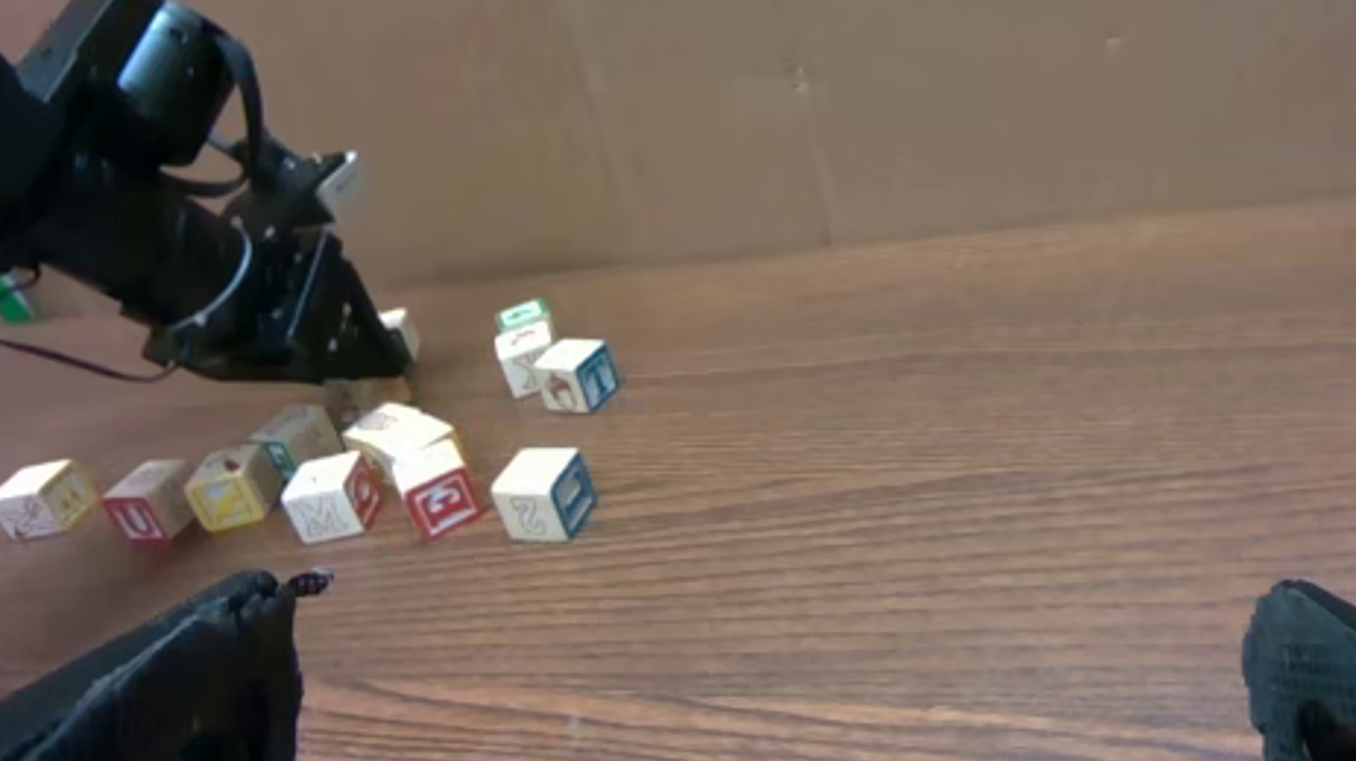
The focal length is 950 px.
Is the smooth wooden cube at (232, 487) more than 21 millimetres in width?

Yep

What is the true 3D distance from the lettered cube at (147, 510) to the smooth wooden cube at (232, 487)?

The distance from the lettered cube at (147, 510) to the smooth wooden cube at (232, 487) is 45 millimetres.

